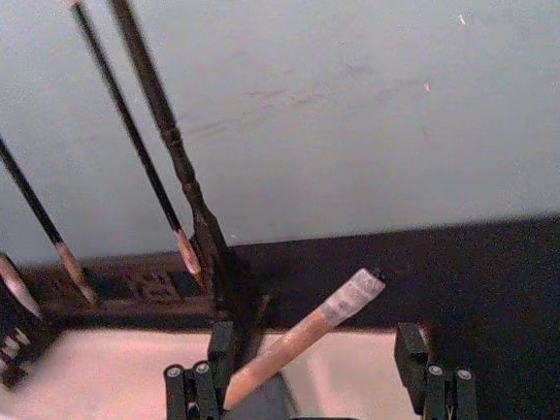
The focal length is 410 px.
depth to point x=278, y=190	48.1 centimeters.
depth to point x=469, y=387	12.6 centimeters.
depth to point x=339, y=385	30.5 centimeters.
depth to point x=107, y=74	25.2 centimeters.
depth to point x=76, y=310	40.2 centimeters.
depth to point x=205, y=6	39.4 centimeters.
